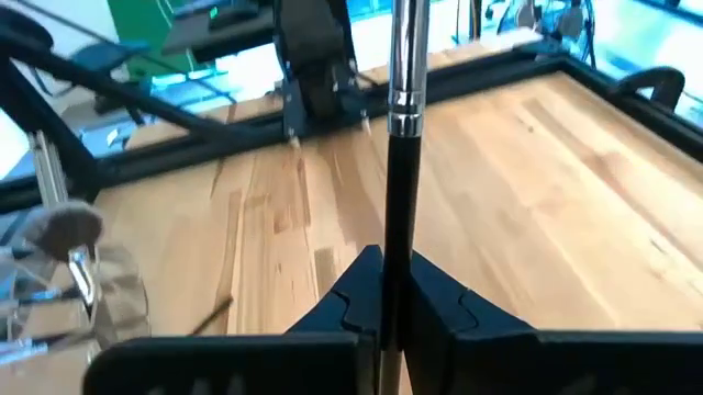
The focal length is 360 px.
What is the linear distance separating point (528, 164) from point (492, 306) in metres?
0.38

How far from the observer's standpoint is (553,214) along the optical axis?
0.35 m

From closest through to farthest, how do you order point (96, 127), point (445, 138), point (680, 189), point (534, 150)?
1. point (680, 189)
2. point (534, 150)
3. point (445, 138)
4. point (96, 127)

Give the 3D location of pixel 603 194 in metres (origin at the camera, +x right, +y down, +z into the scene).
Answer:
(0.248, -0.003, 0.355)

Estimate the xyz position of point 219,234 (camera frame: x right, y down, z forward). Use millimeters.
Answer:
(-164, 43, 416)

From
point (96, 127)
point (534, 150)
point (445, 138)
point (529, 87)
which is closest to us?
point (534, 150)

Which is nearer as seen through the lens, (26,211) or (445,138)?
(445,138)

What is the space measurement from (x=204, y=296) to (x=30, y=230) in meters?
0.15

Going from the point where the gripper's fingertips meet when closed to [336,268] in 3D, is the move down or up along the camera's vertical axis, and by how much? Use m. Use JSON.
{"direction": "down", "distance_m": 0.051}

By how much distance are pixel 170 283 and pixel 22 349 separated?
13.2 cm

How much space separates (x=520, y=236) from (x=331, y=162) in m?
0.25

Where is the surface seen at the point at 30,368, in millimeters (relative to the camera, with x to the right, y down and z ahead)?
(-309, 161, 331)

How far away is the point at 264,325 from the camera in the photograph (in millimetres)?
320

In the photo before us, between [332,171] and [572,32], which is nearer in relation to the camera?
[332,171]

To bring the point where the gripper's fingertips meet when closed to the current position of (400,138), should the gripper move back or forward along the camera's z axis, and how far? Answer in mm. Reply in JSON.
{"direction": "back", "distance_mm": 35}

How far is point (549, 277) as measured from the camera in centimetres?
30.2

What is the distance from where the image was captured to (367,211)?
400mm

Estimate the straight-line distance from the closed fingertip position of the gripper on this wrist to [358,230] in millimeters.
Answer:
272

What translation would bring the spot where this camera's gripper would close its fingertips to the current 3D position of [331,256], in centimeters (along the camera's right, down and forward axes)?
(-3.8, 4.1, 25.4)

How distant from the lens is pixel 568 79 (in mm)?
519

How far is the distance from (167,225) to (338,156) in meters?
0.24

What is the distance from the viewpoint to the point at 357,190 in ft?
1.40

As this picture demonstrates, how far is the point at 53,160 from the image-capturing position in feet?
1.51

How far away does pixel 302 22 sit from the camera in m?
0.43

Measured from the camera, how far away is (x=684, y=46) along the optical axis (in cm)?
209.1

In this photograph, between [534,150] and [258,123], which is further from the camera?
[258,123]

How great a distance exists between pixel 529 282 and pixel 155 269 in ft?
1.26
